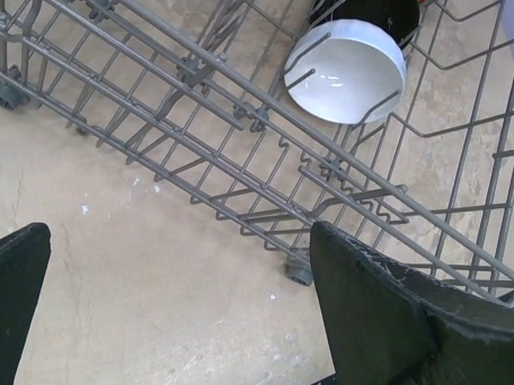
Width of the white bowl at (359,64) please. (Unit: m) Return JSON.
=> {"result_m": 0.113}
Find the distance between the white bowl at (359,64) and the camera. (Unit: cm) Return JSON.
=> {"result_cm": 41.8}
